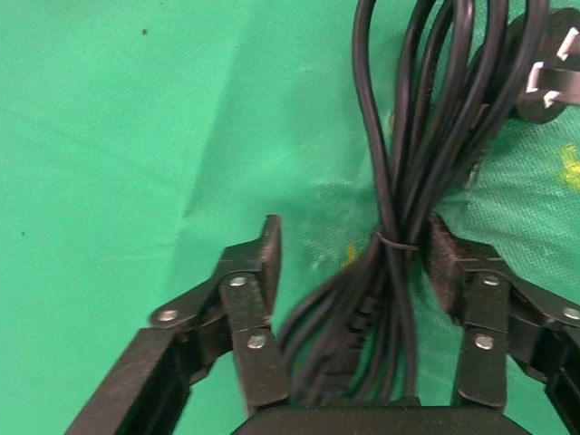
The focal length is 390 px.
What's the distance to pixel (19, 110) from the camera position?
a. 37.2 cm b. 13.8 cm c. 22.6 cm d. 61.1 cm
c

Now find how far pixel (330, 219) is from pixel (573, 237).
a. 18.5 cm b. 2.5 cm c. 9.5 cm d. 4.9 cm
c

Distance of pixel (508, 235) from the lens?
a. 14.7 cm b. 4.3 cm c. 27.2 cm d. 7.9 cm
a

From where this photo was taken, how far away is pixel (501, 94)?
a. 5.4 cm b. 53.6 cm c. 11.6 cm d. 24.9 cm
c

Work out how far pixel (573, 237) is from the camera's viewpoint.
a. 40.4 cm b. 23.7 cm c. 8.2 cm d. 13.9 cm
d

